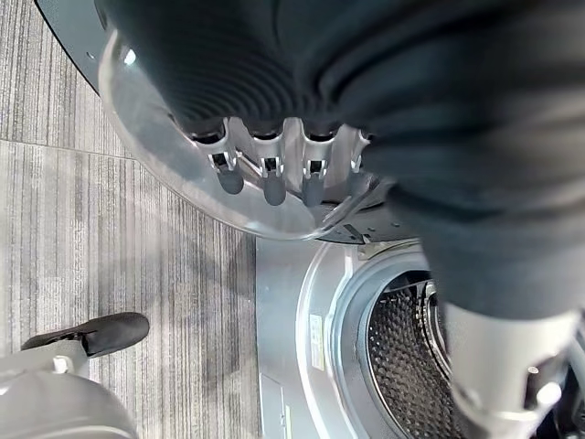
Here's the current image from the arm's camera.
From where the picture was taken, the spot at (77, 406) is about 19.7 cm away.
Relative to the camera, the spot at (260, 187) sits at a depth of 17.9 cm.
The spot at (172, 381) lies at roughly 54.5 cm from the camera.
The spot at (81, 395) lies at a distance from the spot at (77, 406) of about 1.3 cm.
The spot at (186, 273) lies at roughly 57.2 cm from the camera.
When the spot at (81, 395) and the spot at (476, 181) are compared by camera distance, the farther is the spot at (81, 395).
